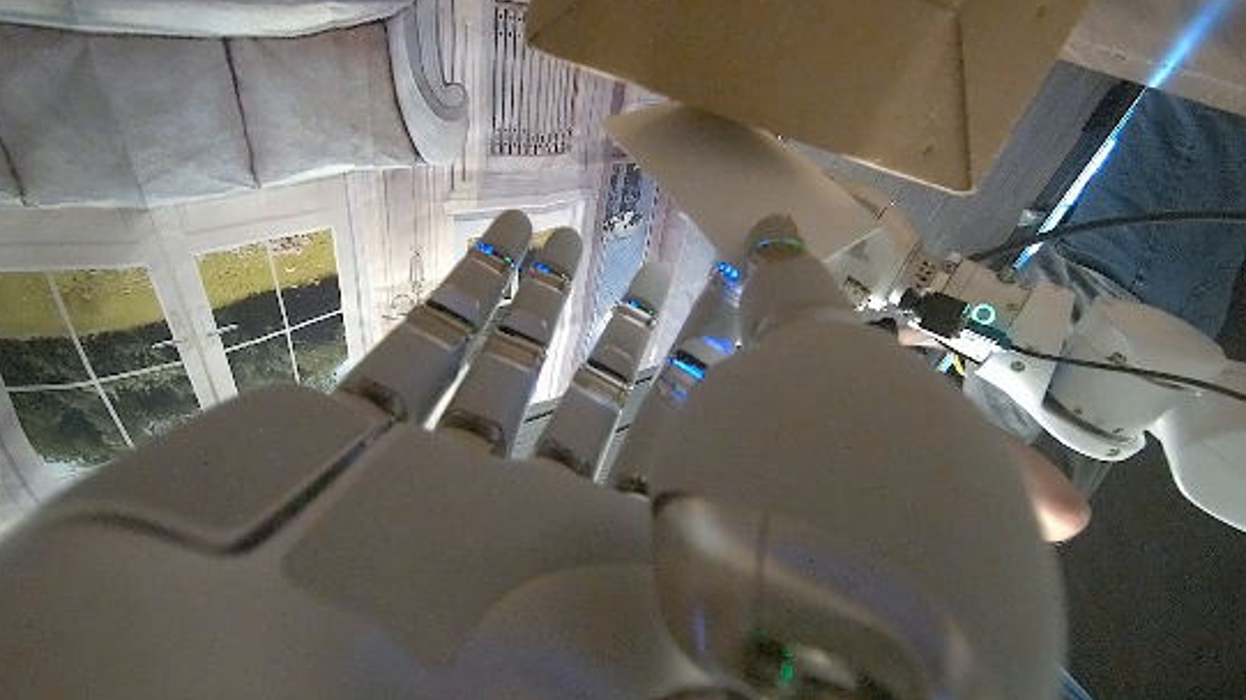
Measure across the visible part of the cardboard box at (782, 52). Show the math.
Real span ≈ 14.4 cm
Opposite edges: (546, 52), (1055, 52)
Apparent span = 1055 − 546 = 509 px
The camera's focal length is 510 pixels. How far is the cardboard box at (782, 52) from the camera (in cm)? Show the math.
Distance from the camera = focal length × real span / apparent span = 510 × 14.4 / 509 = 14.4 cm
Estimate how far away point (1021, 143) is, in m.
1.640
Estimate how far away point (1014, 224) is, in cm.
170.7
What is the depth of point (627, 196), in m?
0.947
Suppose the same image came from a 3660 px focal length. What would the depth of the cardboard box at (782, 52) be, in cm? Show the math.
Distance from the camera = focal length × real span / apparent span = 3660 × 14.4 / 509 = 103.5 cm
